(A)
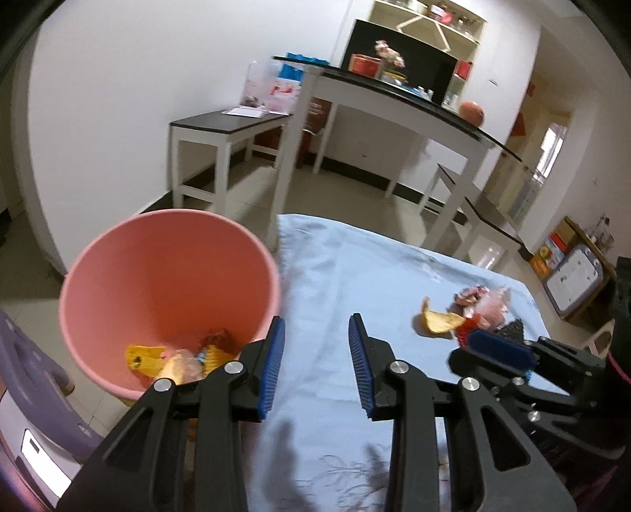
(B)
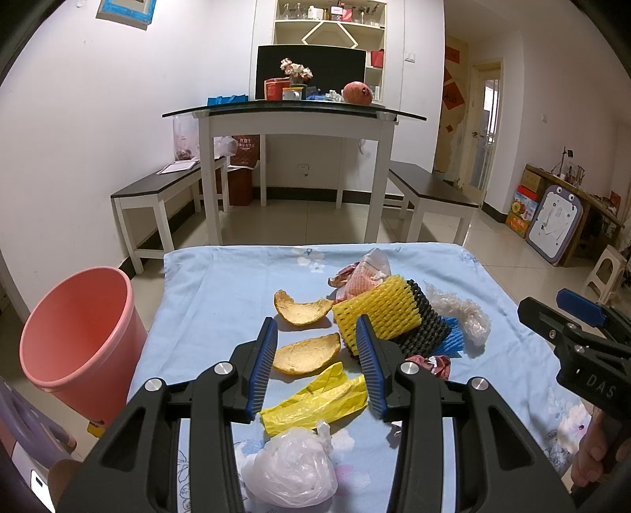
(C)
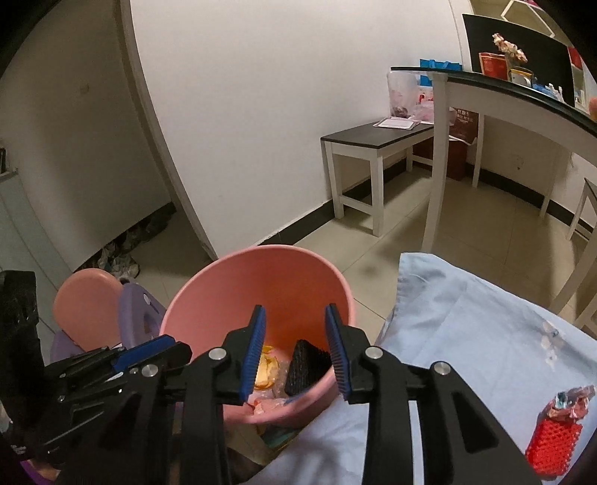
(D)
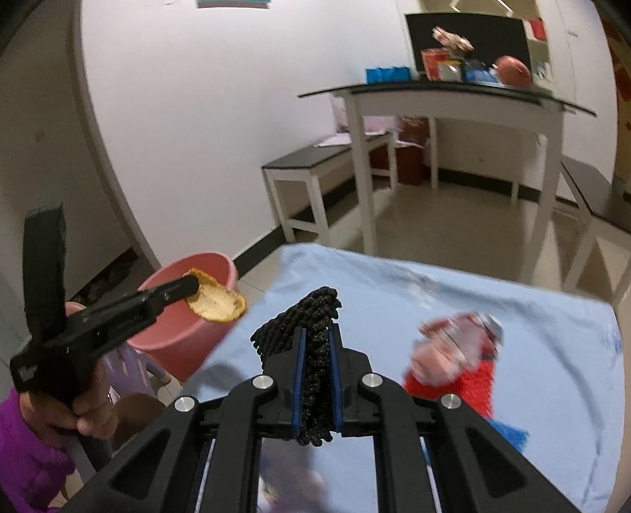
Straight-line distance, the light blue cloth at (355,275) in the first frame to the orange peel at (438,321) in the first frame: 12.3 cm.
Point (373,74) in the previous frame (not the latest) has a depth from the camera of 96.6 cm.
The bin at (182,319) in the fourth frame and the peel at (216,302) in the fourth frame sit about 33.3 cm from each other.
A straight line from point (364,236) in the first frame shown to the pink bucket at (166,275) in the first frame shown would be 28.6 cm long.
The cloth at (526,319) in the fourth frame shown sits 21.6 cm from the camera.
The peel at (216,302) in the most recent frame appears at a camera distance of 20.2 cm.
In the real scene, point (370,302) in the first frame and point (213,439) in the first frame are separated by 24.9 cm, point to point.
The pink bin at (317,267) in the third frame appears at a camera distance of 27.0 cm.
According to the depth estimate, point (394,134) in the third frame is 87.9 cm from the camera.
